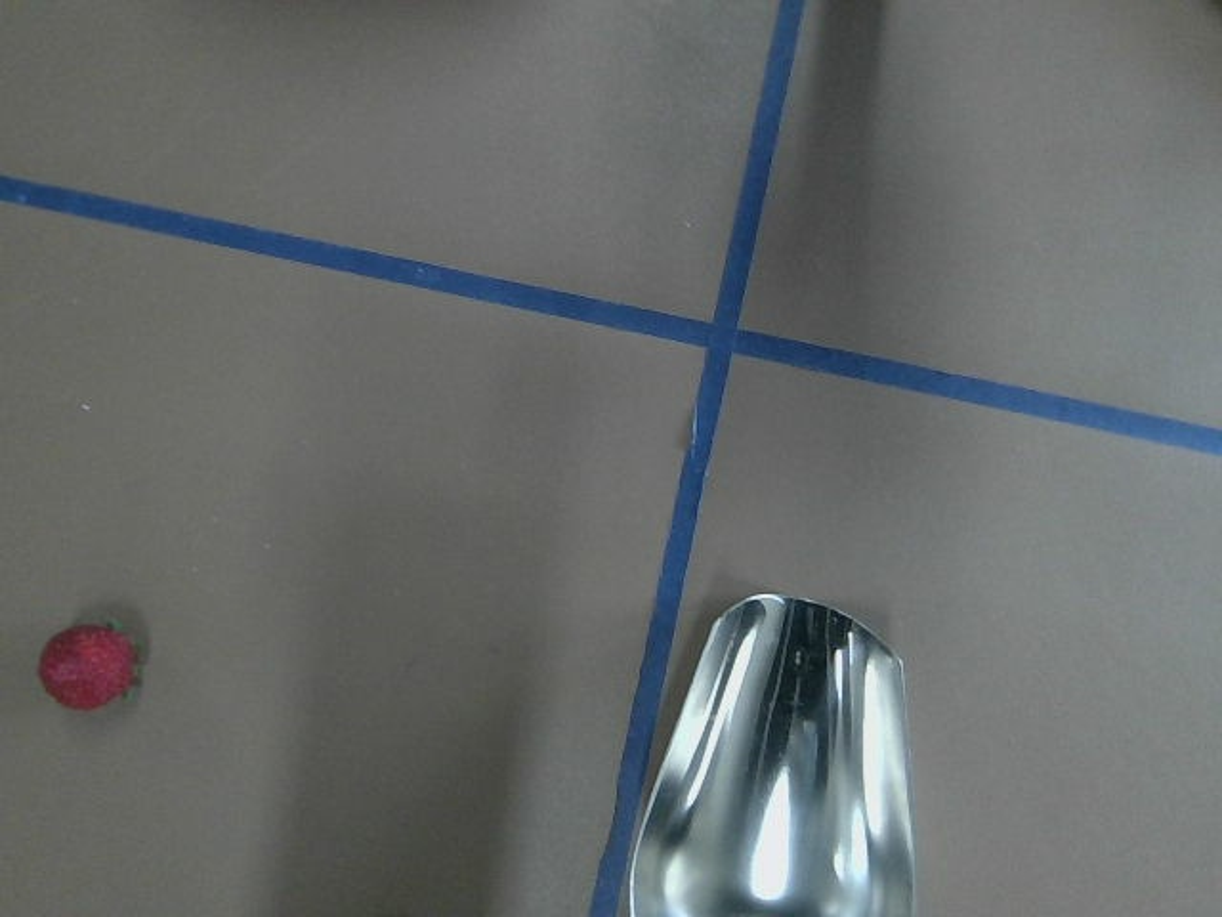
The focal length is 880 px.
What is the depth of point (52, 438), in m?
0.350
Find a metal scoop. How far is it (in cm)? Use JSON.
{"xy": [778, 816], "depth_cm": 32.2}
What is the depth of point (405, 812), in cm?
34.1
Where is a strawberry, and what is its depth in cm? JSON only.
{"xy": [86, 667], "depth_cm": 32.0}
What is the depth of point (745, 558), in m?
0.348
